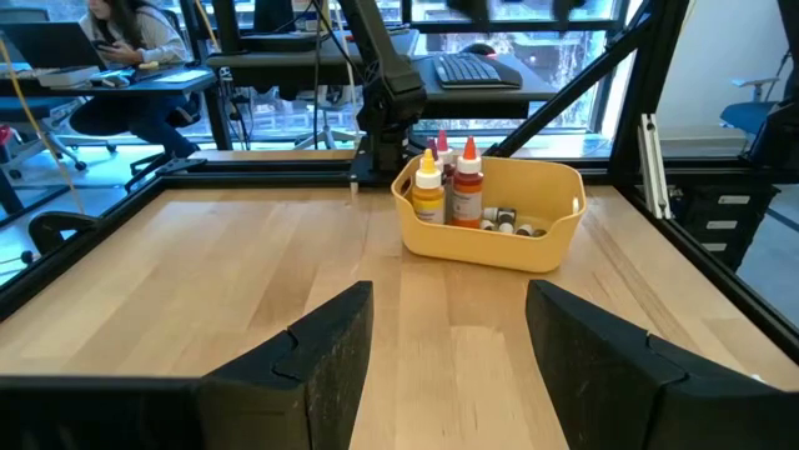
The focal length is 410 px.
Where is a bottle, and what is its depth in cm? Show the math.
Pixel: (428, 191)
Endpoints: (428, 149), (428, 221)
Size in the image = 221 - 149 = 72 px
Real size ≈ 7.9 cm
Distance from the camera = focal length * real size / size in the image = 410 * 7.9 / 72 = 45.0 cm
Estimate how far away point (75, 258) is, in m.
0.47
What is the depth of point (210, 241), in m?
0.51
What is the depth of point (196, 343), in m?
0.36
